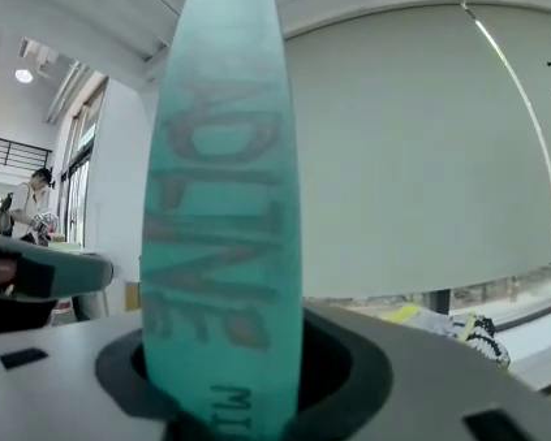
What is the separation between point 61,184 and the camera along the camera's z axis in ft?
10.025

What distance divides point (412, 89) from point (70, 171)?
562.1cm

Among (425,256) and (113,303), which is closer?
(425,256)

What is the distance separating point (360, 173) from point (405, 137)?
0.318m

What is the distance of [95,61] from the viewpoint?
0.926 m

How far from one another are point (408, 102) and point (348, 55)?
0.488 m

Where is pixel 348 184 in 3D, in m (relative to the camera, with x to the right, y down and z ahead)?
(0.384, -0.186, 1.012)

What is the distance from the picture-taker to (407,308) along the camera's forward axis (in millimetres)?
627

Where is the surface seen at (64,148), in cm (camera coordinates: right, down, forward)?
(-518.3, -171.7, 306.2)

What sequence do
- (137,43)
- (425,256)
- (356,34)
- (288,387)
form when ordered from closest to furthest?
1. (288,387)
2. (425,256)
3. (356,34)
4. (137,43)

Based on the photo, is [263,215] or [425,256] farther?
[425,256]

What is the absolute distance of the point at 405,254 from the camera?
0.904 meters

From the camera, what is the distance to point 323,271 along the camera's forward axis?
104.0 cm

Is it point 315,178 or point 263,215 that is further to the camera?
point 315,178

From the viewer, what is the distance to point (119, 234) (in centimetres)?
142.9

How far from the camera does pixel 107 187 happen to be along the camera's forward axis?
1.583 metres

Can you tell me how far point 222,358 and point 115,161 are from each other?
89.97 inches

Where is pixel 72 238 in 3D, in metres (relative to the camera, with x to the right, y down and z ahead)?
(-3.750, 0.430, 2.561)

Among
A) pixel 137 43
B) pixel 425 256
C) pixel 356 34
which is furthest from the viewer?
pixel 137 43

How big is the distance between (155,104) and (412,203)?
2012 mm

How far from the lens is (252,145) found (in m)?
0.058

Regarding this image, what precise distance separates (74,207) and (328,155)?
436.2cm

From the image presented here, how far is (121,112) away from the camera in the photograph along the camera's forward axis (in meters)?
1.603
